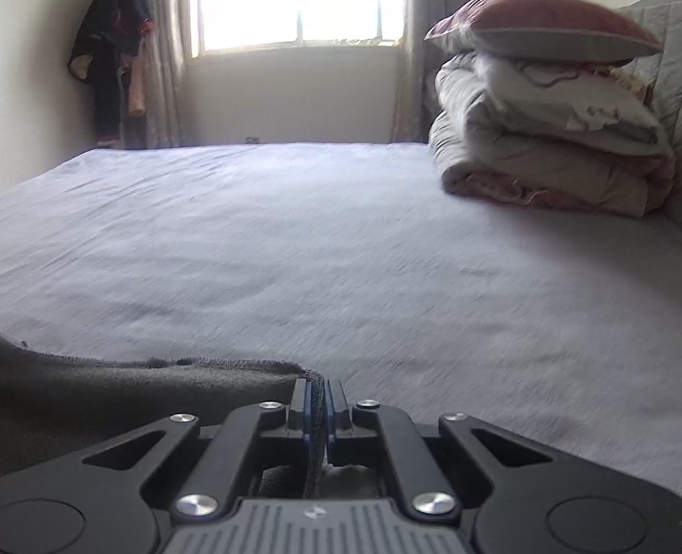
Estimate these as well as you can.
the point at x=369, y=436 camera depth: 9.2 cm
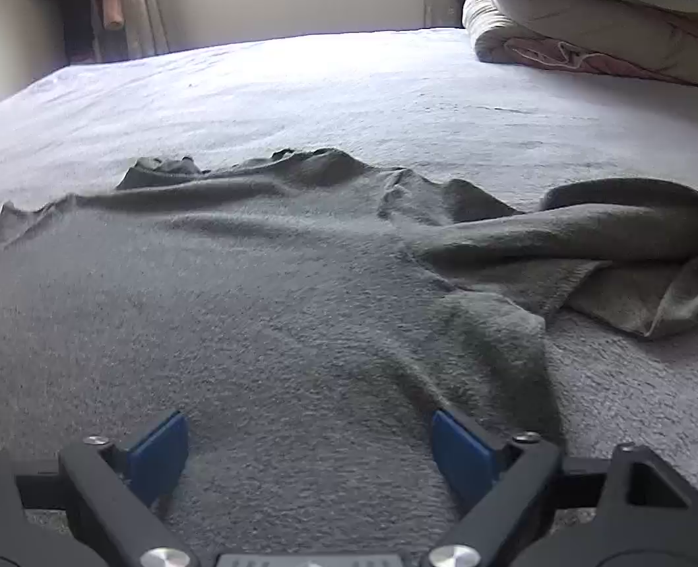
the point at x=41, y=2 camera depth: 191.4 cm
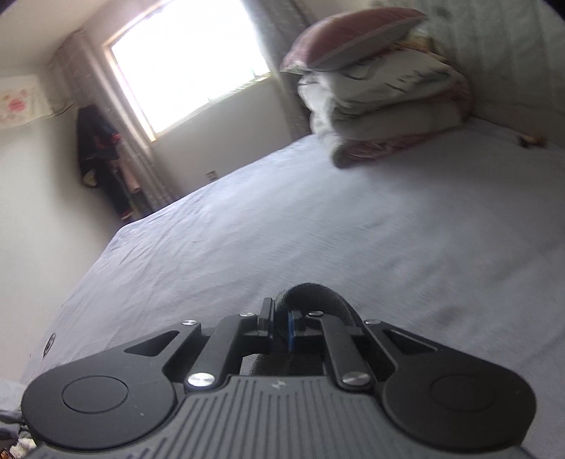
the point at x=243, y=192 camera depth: 105.1 cm
